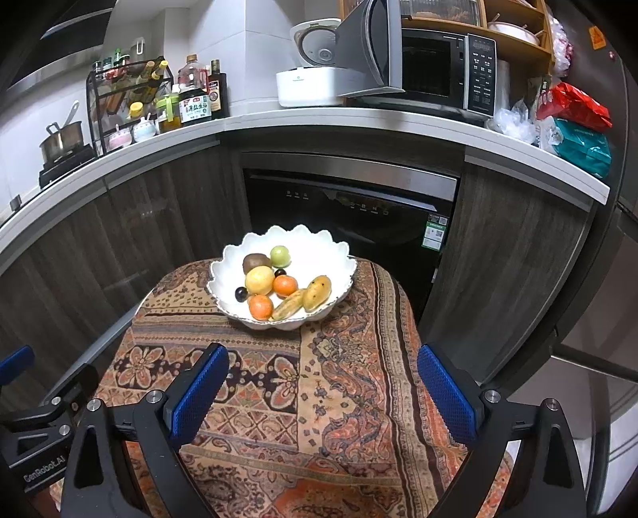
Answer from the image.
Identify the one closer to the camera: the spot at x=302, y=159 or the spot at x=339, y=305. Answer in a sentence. The closer one is the spot at x=339, y=305.
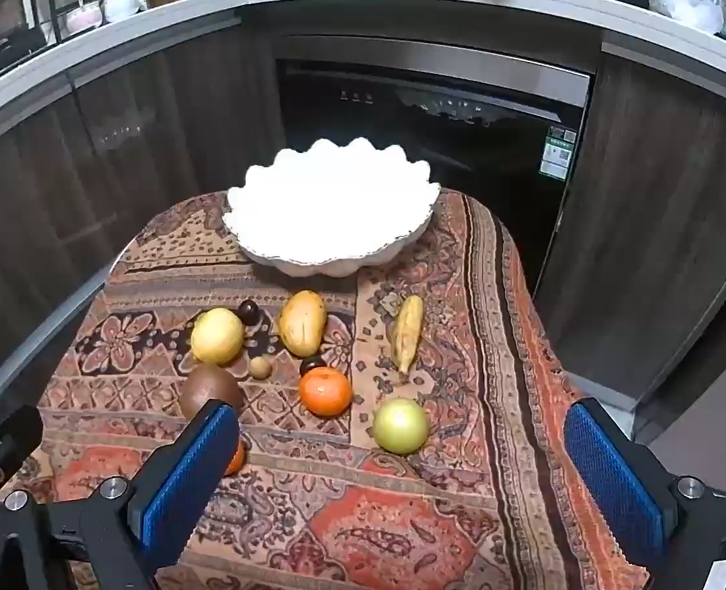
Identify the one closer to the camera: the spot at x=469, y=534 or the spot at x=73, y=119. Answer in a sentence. The closer one is the spot at x=469, y=534.
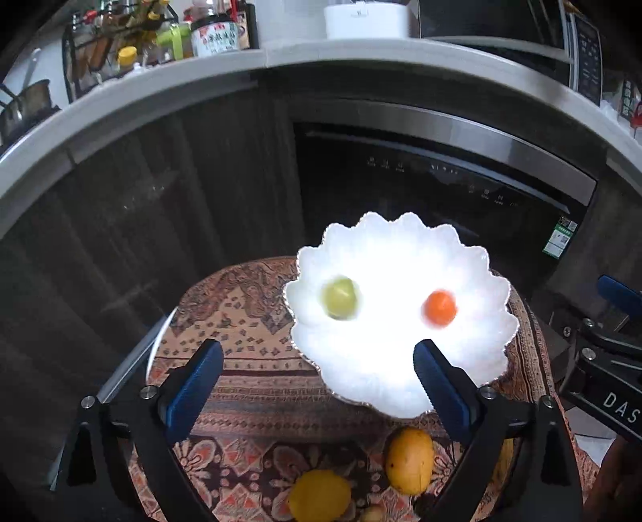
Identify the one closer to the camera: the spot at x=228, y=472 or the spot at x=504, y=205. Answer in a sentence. The closer one is the spot at x=228, y=472.
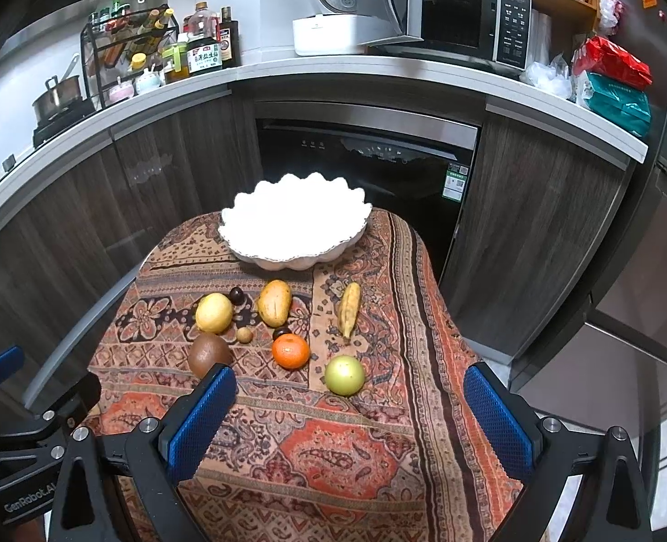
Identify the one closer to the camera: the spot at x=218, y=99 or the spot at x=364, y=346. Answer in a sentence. The closer one is the spot at x=364, y=346.
